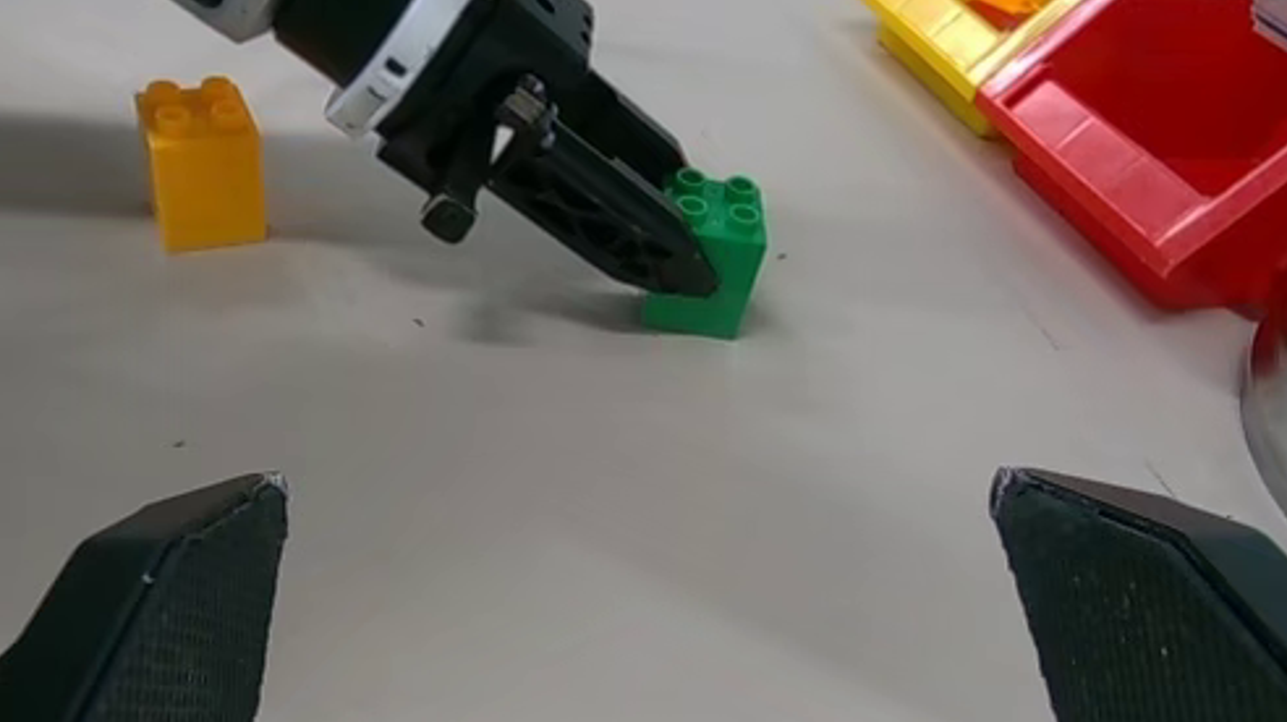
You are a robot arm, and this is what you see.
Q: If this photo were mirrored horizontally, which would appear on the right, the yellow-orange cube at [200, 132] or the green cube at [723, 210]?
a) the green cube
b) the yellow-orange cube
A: b
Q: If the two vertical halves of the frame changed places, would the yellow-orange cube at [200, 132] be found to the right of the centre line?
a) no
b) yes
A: b
